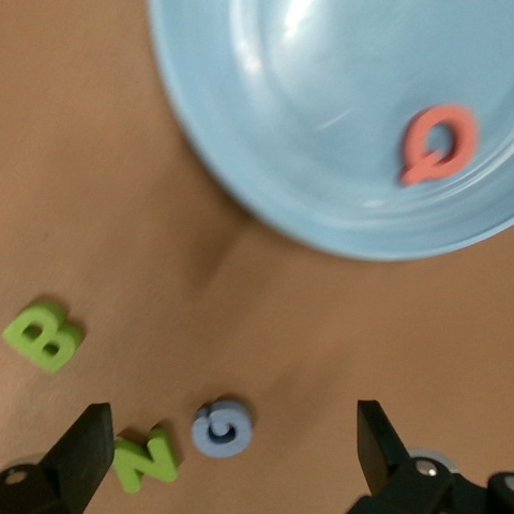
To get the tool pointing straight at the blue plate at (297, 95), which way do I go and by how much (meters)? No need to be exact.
right: 0.03, then up: 0.13

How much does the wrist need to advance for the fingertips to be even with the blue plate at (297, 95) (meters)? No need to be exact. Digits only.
0.03

